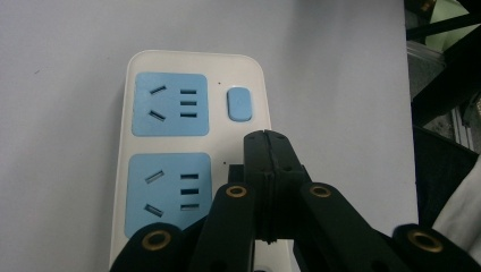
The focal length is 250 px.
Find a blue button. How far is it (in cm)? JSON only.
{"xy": [239, 104], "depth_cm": 12.2}
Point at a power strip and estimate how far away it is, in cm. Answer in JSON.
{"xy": [195, 98], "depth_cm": 12.0}
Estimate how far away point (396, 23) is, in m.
0.216
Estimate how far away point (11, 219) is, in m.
0.114
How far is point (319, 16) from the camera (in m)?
0.201
